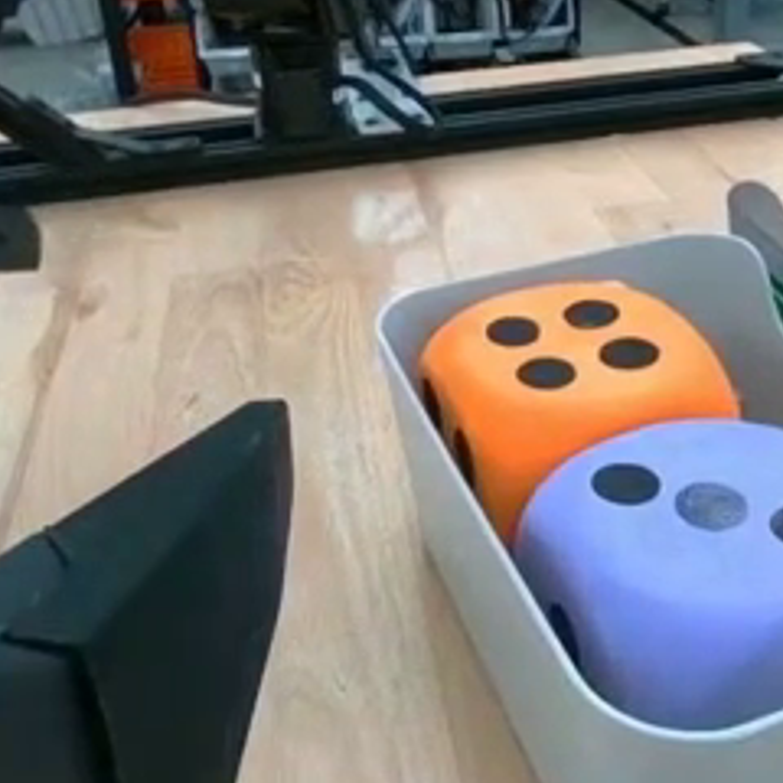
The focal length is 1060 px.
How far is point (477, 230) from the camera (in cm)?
58.7
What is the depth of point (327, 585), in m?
0.345
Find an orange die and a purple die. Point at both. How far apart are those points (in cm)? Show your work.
Orange die: pixel (566, 363), depth ≈ 30.5 cm
Purple die: pixel (703, 566), depth ≈ 22.7 cm
Difference in the image plane ≈ 4.4 cm
Depth difference = 30.5 − 22.7 = 7.8 cm
Straight-line distance = √(difference in the image plane² + depth difference²) = √(4.4² + 7.8²) = 9.0 cm
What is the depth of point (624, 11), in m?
3.724
